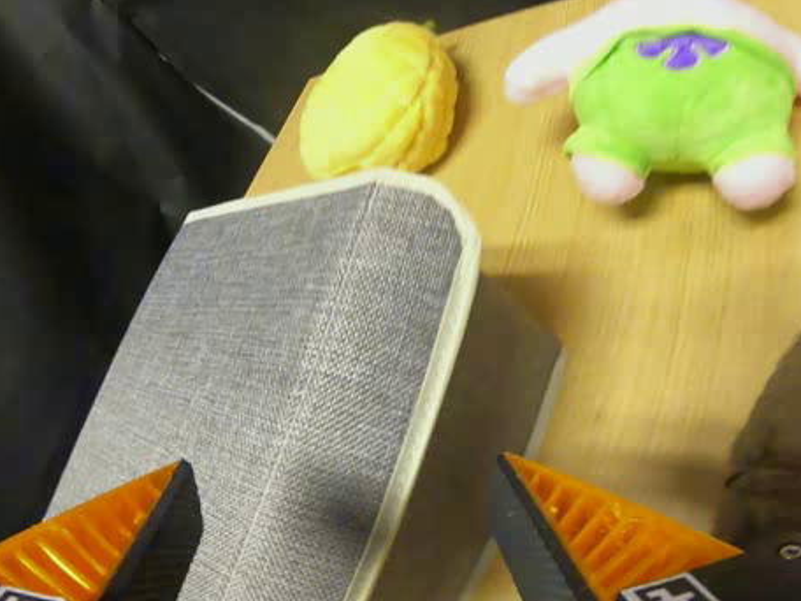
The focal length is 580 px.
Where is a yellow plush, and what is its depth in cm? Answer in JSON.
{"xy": [378, 97], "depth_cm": 47.3}
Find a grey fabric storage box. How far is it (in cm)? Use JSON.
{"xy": [292, 403], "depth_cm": 21.1}
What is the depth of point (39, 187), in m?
0.886
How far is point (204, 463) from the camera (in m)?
0.229
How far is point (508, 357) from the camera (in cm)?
28.0
